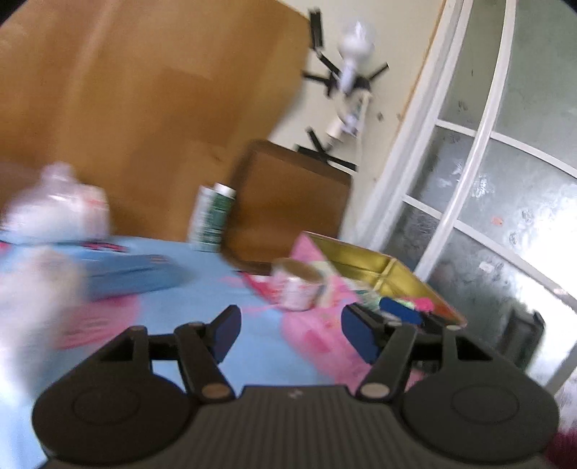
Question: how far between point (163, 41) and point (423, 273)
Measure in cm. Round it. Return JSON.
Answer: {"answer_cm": 79}

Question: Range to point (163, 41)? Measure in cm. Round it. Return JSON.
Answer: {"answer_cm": 32}

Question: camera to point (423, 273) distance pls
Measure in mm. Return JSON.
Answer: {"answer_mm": 666}

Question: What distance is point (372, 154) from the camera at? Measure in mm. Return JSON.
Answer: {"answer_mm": 738}

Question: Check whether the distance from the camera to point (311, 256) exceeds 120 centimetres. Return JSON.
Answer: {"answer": false}

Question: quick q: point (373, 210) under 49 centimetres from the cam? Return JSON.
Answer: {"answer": false}

